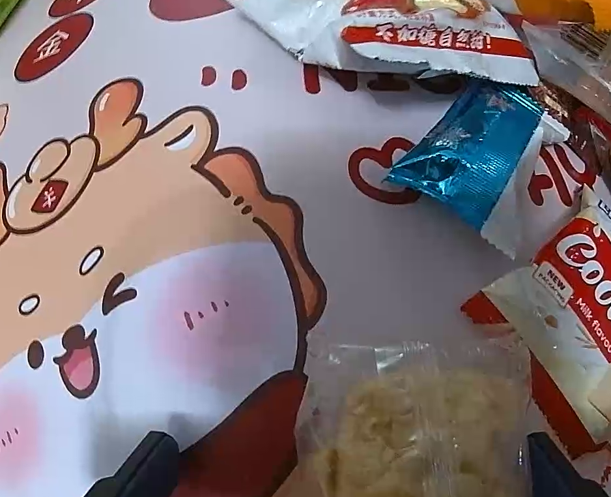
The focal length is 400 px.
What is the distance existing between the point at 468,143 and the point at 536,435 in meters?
0.09

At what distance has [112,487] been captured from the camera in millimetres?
73

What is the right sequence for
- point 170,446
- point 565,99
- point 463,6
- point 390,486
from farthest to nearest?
point 565,99
point 463,6
point 170,446
point 390,486

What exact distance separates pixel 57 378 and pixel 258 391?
2.90 inches

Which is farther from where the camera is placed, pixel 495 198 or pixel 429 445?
pixel 495 198

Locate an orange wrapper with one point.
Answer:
(586, 1)

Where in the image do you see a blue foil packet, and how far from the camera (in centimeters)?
[466, 160], 12.1 centimeters

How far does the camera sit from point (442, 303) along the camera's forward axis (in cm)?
12.3

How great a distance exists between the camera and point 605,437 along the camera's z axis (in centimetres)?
10.3

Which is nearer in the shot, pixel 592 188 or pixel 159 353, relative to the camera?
pixel 159 353

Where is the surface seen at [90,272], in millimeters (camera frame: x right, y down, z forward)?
(-77, 6, 130)

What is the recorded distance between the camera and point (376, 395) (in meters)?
0.09

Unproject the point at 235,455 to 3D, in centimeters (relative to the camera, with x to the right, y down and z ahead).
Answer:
(-2.2, 6.0, 10.6)

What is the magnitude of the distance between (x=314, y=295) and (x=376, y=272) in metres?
0.02

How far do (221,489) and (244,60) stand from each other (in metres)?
0.17

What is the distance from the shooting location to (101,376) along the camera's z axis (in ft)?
0.38

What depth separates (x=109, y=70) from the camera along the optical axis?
0.17m

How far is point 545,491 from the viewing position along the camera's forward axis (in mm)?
73

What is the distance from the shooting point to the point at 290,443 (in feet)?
0.35
